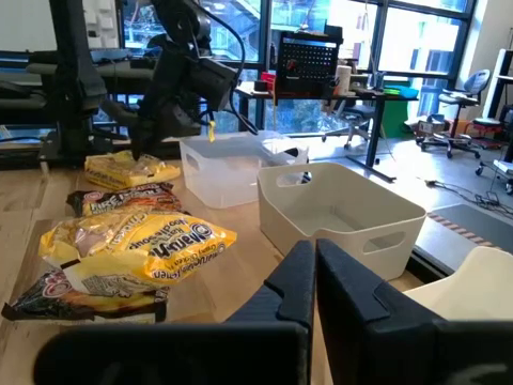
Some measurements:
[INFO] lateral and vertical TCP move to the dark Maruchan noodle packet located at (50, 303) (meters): left by 0.19; down by 0.12
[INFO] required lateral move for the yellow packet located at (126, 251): left
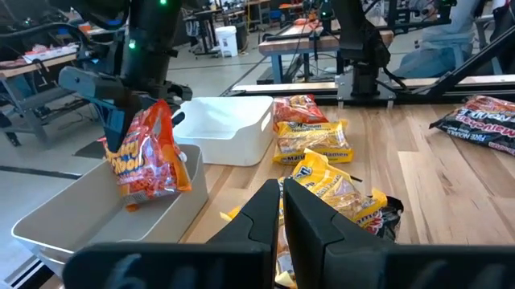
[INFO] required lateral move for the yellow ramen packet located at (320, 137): right
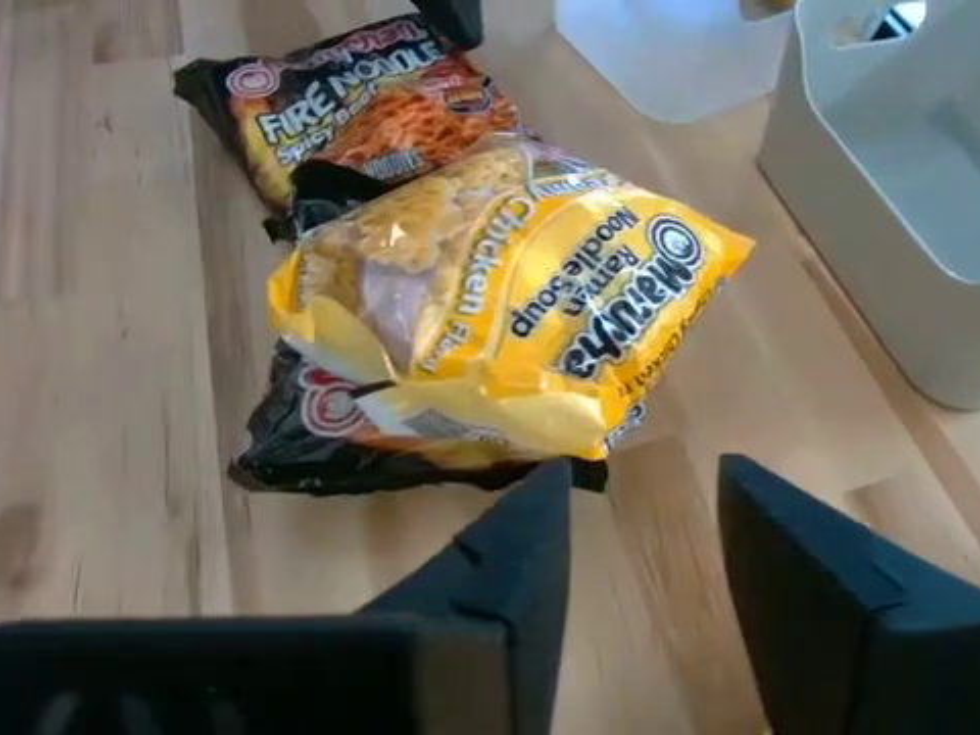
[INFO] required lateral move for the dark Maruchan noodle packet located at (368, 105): left
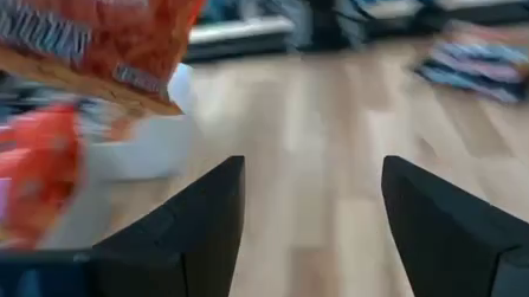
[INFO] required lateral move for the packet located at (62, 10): left
